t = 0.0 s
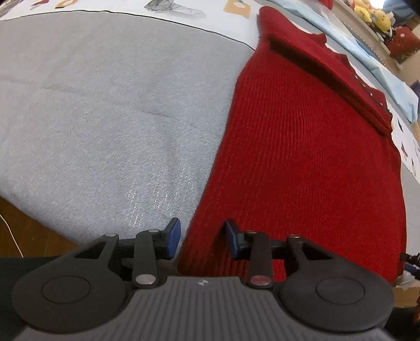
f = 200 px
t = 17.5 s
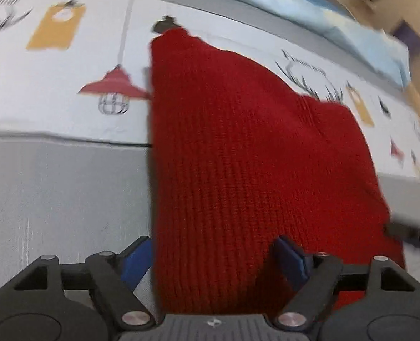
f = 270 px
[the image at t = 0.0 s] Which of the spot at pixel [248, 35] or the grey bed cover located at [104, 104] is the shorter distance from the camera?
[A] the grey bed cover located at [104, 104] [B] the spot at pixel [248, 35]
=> [A] the grey bed cover located at [104, 104]
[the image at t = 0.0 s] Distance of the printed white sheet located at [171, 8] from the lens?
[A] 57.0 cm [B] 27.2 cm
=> [B] 27.2 cm
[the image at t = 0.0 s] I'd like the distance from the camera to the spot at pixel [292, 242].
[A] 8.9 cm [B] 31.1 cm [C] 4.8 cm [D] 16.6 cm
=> [A] 8.9 cm
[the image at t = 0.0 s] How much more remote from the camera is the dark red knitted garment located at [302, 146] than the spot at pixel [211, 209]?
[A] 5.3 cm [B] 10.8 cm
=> [A] 5.3 cm
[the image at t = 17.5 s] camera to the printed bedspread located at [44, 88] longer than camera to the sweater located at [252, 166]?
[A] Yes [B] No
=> [A] Yes
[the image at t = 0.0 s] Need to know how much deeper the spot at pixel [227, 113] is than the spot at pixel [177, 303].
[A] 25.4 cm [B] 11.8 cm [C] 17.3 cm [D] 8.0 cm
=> [C] 17.3 cm
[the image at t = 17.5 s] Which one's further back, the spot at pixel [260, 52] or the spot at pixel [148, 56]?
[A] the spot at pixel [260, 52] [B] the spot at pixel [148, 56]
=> [A] the spot at pixel [260, 52]
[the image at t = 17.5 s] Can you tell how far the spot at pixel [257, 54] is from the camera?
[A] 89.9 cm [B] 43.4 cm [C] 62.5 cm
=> [B] 43.4 cm
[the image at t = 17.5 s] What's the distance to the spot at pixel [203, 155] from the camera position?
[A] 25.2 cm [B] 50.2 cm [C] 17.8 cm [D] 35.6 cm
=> [C] 17.8 cm
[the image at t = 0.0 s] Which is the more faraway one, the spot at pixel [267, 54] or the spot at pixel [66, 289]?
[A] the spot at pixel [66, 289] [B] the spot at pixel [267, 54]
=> [B] the spot at pixel [267, 54]
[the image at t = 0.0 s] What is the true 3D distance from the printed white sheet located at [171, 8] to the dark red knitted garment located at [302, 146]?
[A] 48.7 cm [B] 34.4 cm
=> [B] 34.4 cm
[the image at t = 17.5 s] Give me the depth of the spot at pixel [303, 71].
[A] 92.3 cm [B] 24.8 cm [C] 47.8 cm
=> [C] 47.8 cm
